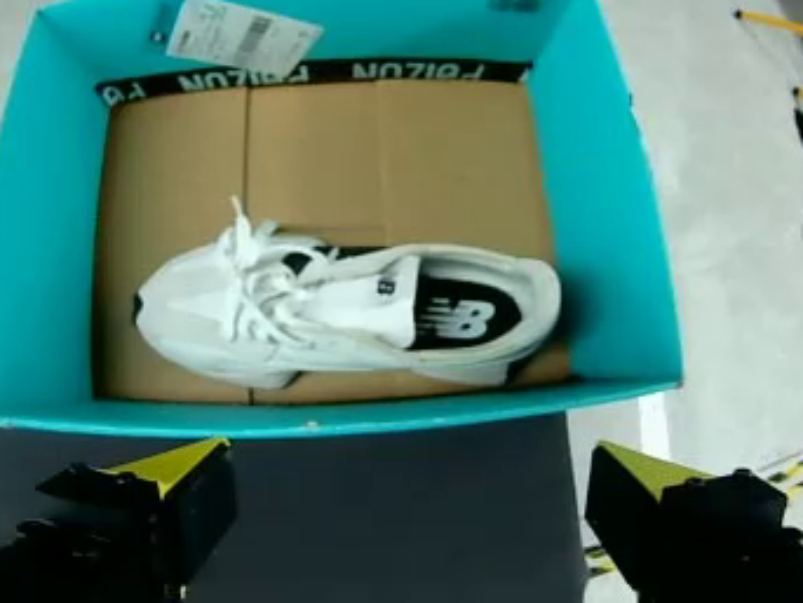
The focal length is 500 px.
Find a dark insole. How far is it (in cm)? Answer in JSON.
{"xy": [461, 313], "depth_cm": 30.7}
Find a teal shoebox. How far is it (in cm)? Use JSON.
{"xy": [397, 19], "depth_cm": 33.7}
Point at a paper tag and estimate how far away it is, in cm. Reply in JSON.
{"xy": [214, 31], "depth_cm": 32.1}
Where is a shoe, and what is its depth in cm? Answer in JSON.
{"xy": [252, 308], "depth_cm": 28.7}
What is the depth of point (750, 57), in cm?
152.0
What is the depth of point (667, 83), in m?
1.424
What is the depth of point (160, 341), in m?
0.309
